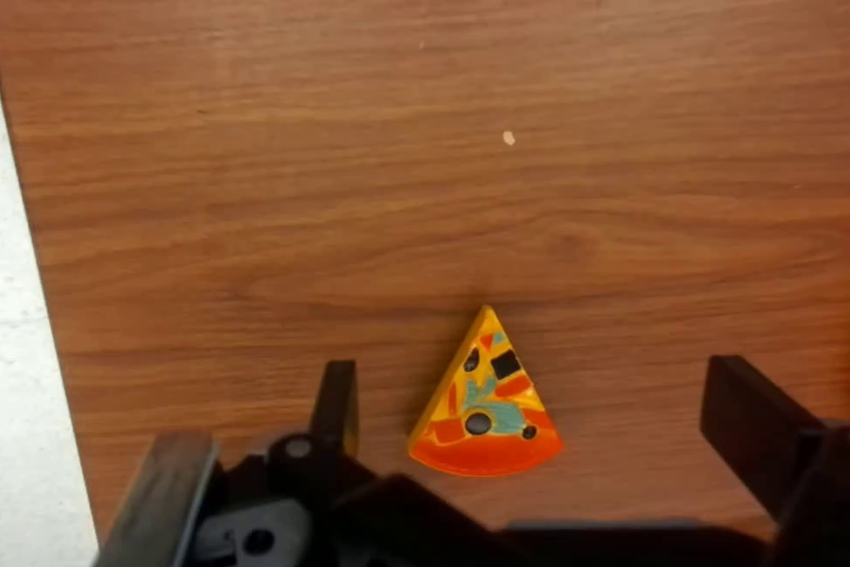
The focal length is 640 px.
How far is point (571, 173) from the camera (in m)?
0.257
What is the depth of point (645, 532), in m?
0.095
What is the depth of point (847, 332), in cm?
28.1
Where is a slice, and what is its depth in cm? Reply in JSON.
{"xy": [482, 436], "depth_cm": 26.7}
